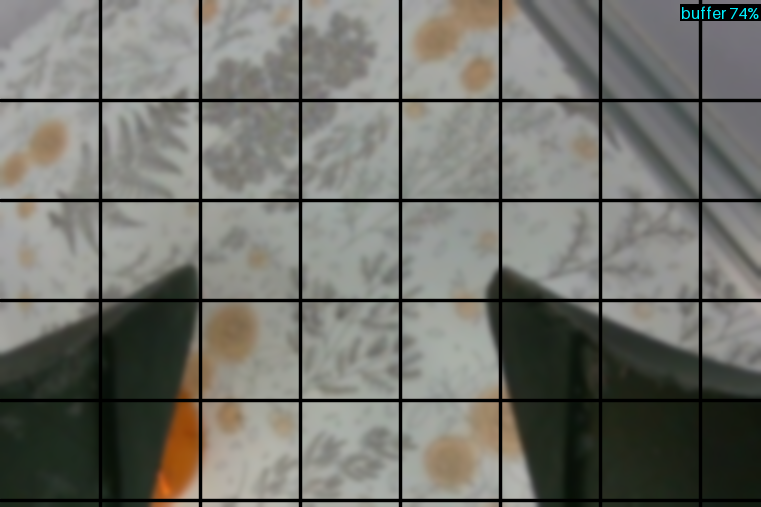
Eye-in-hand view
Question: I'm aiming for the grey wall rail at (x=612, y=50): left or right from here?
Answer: Right

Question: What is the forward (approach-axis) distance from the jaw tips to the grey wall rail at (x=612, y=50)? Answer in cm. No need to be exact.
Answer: 19 centimetres

